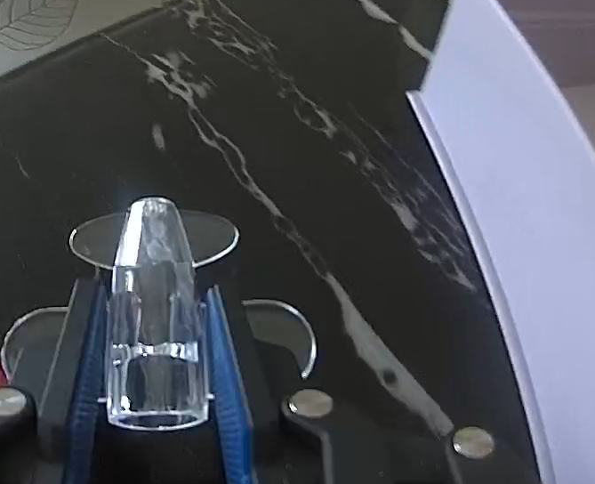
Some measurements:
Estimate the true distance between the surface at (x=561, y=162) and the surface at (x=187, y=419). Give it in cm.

Looks like 10.2 cm.

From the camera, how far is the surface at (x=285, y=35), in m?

I'd estimate 0.200 m.

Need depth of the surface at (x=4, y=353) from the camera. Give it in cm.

It's roughly 12.5 cm from the lens.

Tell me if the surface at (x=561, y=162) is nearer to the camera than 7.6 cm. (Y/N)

N

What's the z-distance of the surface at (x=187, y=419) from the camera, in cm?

Somewhere near 11.4 cm.

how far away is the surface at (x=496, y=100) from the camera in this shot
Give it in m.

It's roughly 0.141 m from the lens.

